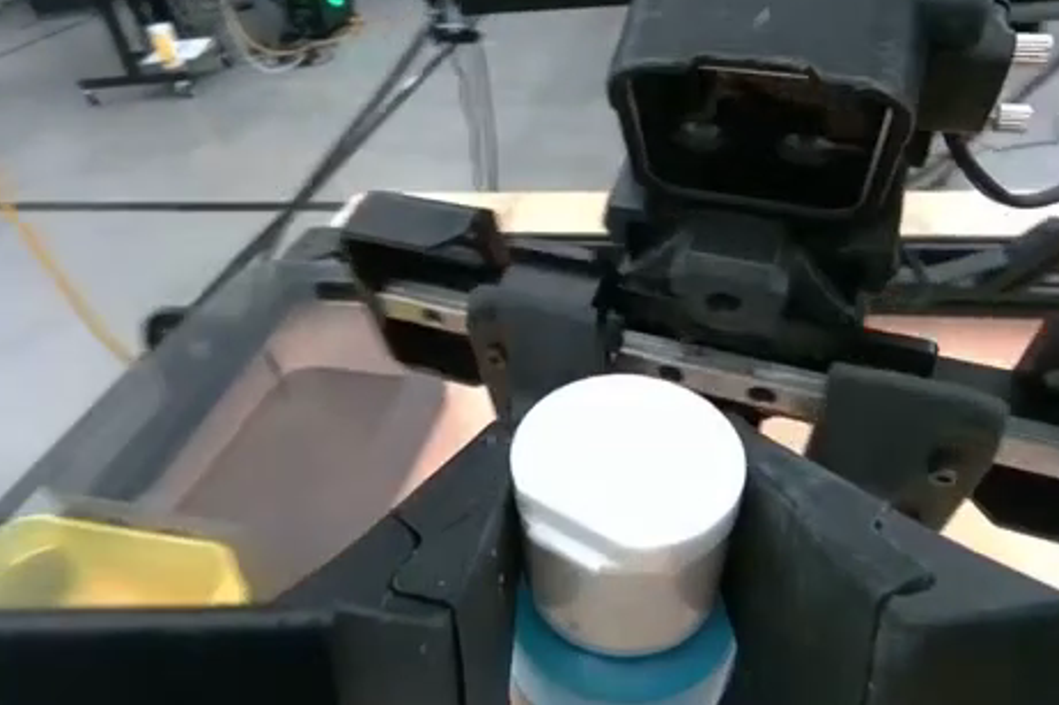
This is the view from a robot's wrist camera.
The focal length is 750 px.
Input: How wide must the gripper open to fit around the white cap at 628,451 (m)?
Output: I'd estimate 0.02 m.
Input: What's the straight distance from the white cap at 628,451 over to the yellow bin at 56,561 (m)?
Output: It's about 0.36 m.
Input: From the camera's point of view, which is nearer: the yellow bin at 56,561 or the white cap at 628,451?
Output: The white cap is nearer.
